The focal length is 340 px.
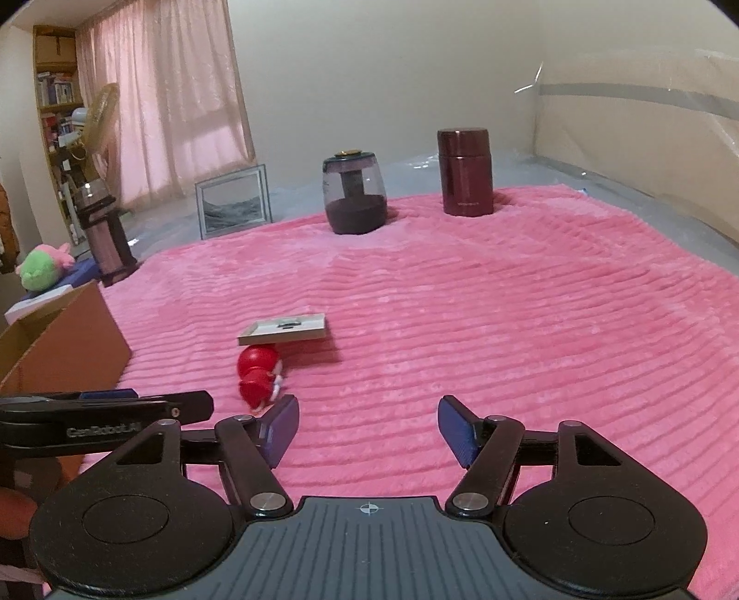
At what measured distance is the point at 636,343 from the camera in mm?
291

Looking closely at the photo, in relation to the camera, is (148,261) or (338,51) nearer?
(148,261)

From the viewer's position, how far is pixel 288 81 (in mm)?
1135

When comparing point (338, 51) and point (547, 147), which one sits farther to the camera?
point (547, 147)

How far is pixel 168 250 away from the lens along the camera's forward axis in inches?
31.74

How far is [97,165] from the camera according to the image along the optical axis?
1.763 meters

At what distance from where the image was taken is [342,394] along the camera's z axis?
1.018ft

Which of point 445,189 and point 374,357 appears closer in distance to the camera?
point 374,357

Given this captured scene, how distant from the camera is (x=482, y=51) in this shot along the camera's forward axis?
1.088m

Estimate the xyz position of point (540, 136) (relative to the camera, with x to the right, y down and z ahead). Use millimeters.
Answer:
(779, -805, 1241)

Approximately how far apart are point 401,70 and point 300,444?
142.7cm

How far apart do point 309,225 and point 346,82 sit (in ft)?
2.750

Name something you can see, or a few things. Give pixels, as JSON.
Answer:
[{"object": "bookshelf", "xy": [55, 92]}, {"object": "green plush toy", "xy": [41, 270]}]

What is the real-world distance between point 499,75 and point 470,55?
0.153 m

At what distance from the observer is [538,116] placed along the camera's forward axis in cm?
121.3

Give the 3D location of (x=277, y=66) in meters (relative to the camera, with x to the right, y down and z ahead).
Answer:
(-0.350, -1.014, 1.098)

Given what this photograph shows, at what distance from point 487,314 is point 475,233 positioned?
24.7cm

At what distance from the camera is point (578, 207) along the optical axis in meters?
0.630
